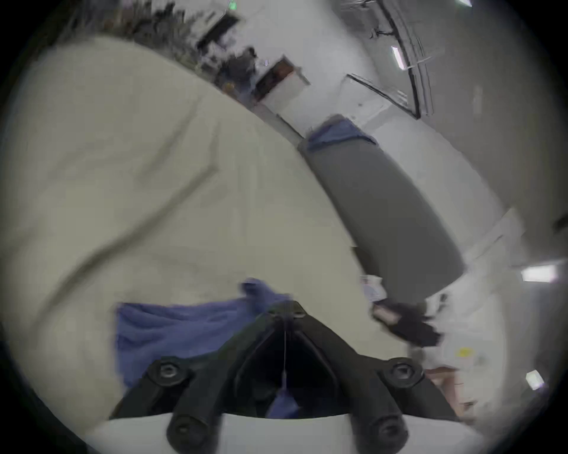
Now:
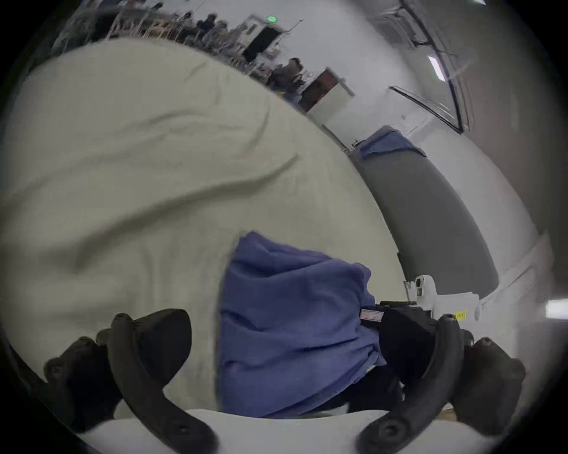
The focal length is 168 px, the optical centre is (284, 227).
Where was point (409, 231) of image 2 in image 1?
[362, 222]
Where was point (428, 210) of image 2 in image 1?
[380, 200]
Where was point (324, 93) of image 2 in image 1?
[277, 82]
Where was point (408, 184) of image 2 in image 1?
[358, 174]
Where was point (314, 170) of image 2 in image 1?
[238, 179]
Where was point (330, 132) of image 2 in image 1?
[284, 122]
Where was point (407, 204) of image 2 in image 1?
[358, 195]
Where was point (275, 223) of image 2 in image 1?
[166, 269]
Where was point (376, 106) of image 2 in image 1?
[332, 94]
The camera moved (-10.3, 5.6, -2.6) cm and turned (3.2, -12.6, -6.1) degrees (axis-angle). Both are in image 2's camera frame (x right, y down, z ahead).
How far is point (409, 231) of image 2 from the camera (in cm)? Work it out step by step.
In image 1: (362, 222)
Lens distortion: too large to triangulate
Depth: about 81.0 cm
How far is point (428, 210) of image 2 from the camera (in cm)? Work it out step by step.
In image 1: (380, 200)
Lens distortion: too large to triangulate
Depth: about 74.5 cm
